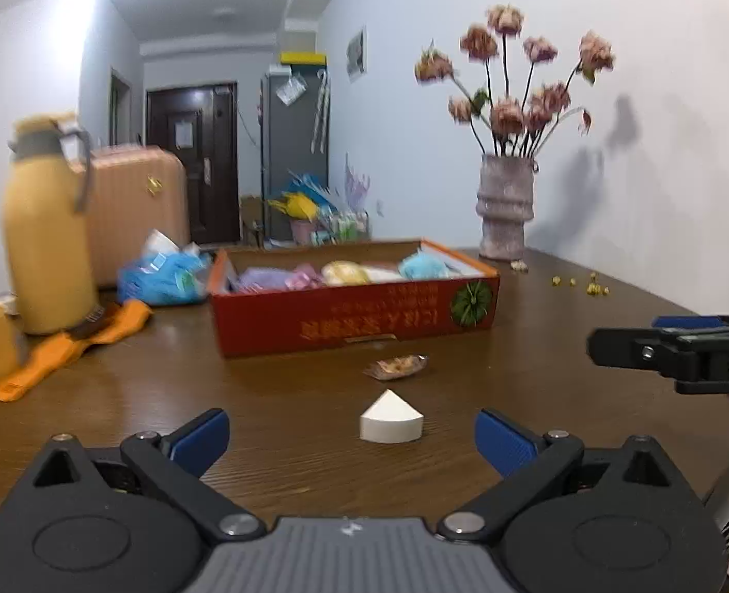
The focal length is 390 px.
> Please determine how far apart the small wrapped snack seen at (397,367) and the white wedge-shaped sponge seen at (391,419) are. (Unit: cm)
9.1cm.
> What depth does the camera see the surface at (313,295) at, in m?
0.381m.
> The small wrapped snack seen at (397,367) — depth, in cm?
35.1cm.
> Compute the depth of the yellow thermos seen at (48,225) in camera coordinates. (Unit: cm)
38.7cm.
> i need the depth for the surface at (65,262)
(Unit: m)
0.421m.
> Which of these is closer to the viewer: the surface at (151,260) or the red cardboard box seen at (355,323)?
The red cardboard box seen at (355,323).
